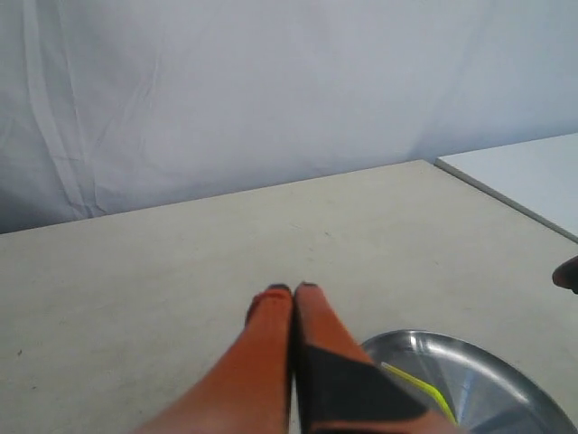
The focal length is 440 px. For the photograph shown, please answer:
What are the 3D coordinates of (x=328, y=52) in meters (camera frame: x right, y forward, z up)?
(0.077, 0.849, 0.274)

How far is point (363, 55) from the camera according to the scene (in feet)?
2.938

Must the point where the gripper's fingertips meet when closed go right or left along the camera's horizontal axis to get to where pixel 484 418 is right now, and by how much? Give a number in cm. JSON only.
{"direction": "right", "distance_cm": 21.3}

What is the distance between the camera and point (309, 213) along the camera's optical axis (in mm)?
817

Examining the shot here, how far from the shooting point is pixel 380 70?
0.940 m

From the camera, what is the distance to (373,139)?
104.3cm

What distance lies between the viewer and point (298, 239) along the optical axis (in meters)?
0.738

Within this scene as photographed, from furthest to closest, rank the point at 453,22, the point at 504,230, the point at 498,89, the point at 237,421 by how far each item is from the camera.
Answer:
the point at 498,89, the point at 453,22, the point at 504,230, the point at 237,421

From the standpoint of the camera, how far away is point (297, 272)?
662mm

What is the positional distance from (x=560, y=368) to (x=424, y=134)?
2.208 ft

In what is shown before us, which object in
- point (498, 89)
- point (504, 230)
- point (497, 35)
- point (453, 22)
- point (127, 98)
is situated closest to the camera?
point (127, 98)

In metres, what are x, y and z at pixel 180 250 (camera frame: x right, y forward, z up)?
(-0.160, 0.664, -0.080)

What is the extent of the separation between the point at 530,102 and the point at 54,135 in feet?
4.090

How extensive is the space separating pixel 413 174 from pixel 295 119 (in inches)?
13.30

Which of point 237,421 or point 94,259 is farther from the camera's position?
point 94,259

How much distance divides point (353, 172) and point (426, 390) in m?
0.574

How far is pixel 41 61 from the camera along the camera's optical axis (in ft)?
1.984

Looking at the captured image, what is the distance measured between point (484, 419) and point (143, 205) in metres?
0.614

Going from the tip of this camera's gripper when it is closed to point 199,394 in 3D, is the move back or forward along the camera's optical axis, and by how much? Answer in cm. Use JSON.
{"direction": "back", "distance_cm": 5.1}

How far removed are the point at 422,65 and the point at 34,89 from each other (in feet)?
2.501

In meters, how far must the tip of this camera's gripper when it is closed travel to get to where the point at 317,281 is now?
0.540

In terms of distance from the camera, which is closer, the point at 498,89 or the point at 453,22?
the point at 453,22

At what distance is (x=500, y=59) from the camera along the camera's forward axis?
1125 millimetres

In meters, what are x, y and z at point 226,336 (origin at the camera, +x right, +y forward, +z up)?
(-0.074, 0.534, -0.167)

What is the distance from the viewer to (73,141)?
683 millimetres

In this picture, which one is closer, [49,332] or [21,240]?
[49,332]

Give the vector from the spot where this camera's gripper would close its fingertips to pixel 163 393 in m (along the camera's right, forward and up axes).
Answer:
(-0.129, 0.338, -0.168)
